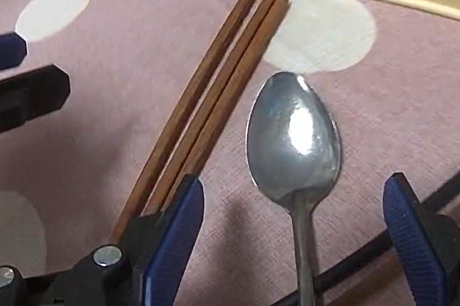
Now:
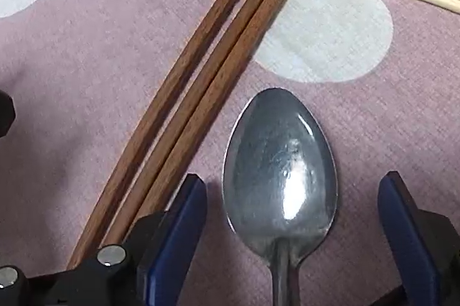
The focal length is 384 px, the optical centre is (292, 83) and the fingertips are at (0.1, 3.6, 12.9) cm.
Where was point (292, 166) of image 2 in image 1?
[302, 132]
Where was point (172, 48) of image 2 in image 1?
[195, 55]
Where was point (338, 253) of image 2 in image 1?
[344, 199]
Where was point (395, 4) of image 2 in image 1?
[376, 9]
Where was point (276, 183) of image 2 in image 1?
[290, 146]
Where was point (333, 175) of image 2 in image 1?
[335, 139]
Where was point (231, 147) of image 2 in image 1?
[251, 123]
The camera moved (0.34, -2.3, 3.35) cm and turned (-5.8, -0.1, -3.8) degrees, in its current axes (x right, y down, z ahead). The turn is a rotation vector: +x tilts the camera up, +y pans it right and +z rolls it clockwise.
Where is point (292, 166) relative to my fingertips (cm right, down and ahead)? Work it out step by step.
In image 1: (302, 132)
Lens distortion: small
Without the rotation = (302, 132) rotated by (5.8, 0.1, 3.8) degrees = (301, 93)
Parallax in y = 93 - 166 = -73 px
Pixels from centre = 93 - 83 = 10 px
Depth = (focal length * move down - pixels from centre * move ahead) / parallax = (384 * (-2.3) - 10 * 3.35) / (-73) = (-883.2 - 33.5) / (-73) = -916.7 / (-73) = 12.6 cm
Right of the camera = (x - centre x) * depth / focal length = (292 - 292) * 12.6 / 384 = 0.0 cm
Down from the camera = (y - centre y) * depth / focal length = (166 - 83) * 12.6 / 384 = 2.7 cm
From the fingertips = (right, down, depth) - fingertips = (0.0, 2.7, 12.6) - (0.1, 3.6, 12.9) = (-0.1, -0.9, -0.3) cm
Is that point where the fingertips would close? yes
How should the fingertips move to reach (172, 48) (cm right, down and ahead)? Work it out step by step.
In image 1: (195, 55)
Lens distortion: small
Without the rotation = (195, 55) rotated by (5.8, 0.1, 3.8) degrees = (198, 9)
Parallax in y = 9 - 48 = -39 px
Pixels from centre = 9 - 83 = -74 px
Depth = (focal length * move down - pixels from centre * move ahead) / parallax = (384 * (-2.3) - (-74) * 3.35) / (-39) = (-883.2 - (-247.9)) / (-39) = -635.3 / (-39) = 16.3 cm
Right of the camera: about -5.3 cm
Down from the camera: about -1.5 cm
From the fingertips = (right, down, depth) - fingertips = (-5.3, -1.5, 16.3) - (0.1, 3.6, 12.9) = (-5.4, -5.1, 3.4) cm
Is that point where the fingertips would close? no
